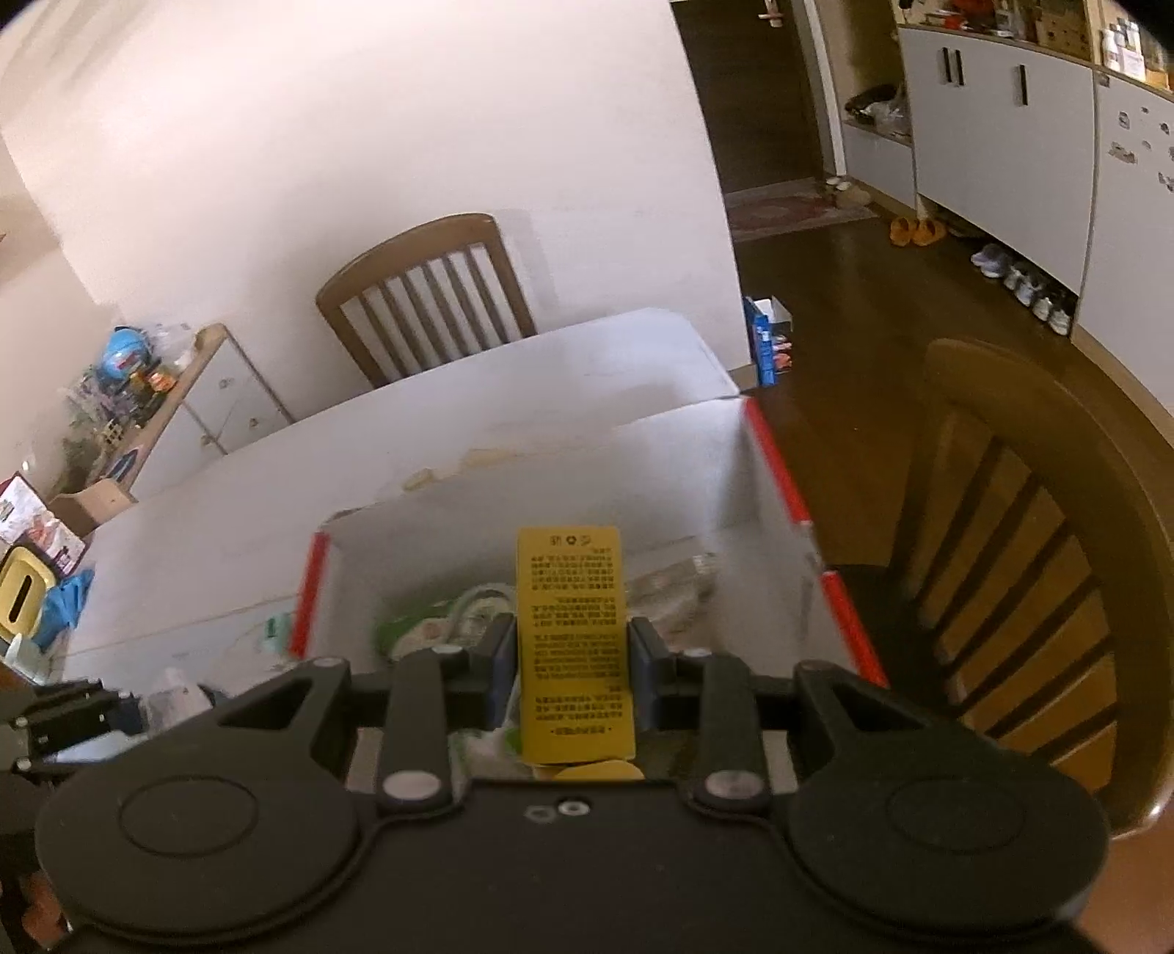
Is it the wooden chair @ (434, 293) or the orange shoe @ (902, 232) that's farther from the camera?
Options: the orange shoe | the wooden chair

the orange shoe

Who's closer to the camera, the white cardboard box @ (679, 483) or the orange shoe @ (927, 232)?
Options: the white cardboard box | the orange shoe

the white cardboard box

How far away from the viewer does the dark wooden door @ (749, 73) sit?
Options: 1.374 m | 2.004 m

2.004 m

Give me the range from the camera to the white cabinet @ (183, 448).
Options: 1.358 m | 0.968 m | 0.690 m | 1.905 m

0.968 m

